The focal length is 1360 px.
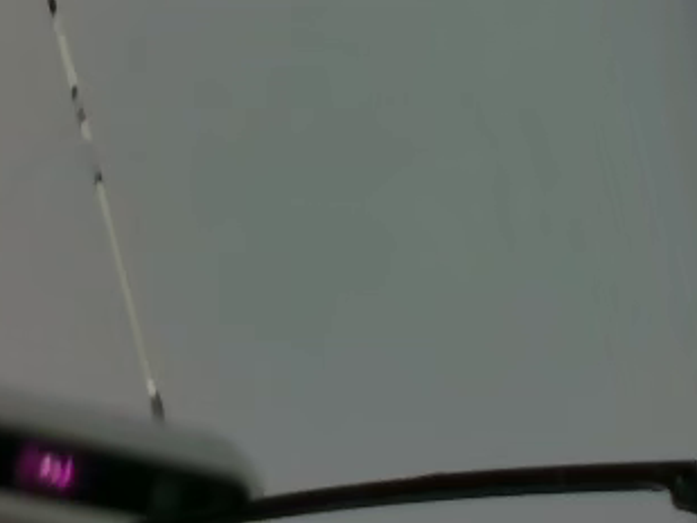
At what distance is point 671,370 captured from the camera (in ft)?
2.55

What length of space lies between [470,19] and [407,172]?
9.0 centimetres

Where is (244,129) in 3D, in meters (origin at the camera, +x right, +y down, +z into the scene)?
(-0.053, -0.068, 0.708)

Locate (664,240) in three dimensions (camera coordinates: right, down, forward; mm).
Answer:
(180, -12, 769)

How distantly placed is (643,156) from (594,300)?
0.09 meters

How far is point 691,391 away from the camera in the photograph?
78.1 cm

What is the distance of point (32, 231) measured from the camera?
2.265 feet

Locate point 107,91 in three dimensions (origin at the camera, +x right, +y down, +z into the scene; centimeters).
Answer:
(-12.0, -8.5, 69.2)

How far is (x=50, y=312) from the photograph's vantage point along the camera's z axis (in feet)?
2.28

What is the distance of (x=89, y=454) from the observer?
0.31 m

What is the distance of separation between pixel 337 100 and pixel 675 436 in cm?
27.7

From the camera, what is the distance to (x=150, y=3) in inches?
27.31

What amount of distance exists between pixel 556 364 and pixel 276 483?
16.8 cm

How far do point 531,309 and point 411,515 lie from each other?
130 mm

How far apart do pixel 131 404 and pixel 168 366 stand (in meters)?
0.03

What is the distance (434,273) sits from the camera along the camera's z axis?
73.9 cm

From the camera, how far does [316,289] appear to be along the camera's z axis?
2.375 ft

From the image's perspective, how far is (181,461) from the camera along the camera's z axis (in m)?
0.32
